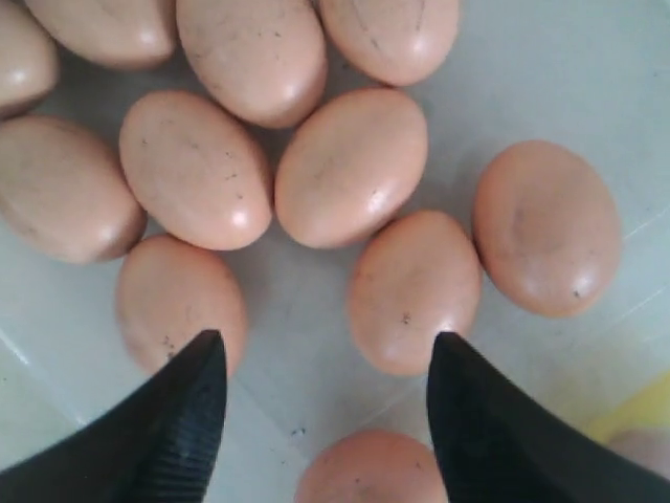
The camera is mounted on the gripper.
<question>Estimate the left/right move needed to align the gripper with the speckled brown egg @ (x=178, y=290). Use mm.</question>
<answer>left by 48 mm</answer>
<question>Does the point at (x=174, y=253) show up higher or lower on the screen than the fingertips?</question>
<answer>higher</answer>
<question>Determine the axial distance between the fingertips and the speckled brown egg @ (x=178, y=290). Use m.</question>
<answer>0.045 m</answer>
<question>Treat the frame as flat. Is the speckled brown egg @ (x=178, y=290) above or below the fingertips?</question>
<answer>above</answer>
